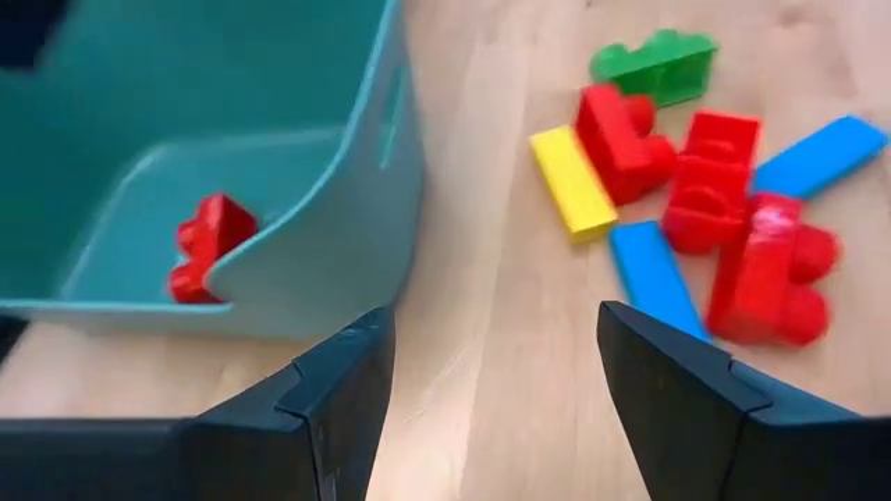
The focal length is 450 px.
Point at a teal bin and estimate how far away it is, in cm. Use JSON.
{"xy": [187, 99], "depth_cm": 31.4}
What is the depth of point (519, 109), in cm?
30.0
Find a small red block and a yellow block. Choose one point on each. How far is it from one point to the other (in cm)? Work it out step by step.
Small red block: at (632, 155), depth ≈ 22.8 cm
Yellow block: at (582, 201), depth ≈ 23.9 cm
Gap in the image plane ≈ 3.1 cm
Depth gap = 23.9 - 22.8 = 1.1 cm
Total distance = √(gap in the image plane² + depth gap²) = √(3.1² + 1.1²) = 3.3 cm
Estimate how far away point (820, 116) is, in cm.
25.1
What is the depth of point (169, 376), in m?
0.252
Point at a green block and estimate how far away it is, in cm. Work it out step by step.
Pixel: (663, 70)
Edge pixels: (595, 56), (709, 74)
Span in the image = √((709 - 595)² + (74 - 56)²) = 115 px
True span ≈ 6.7 cm
Depth = focal length × true span / span in the image = 450 × 6.7 / 115 = 26.2 cm
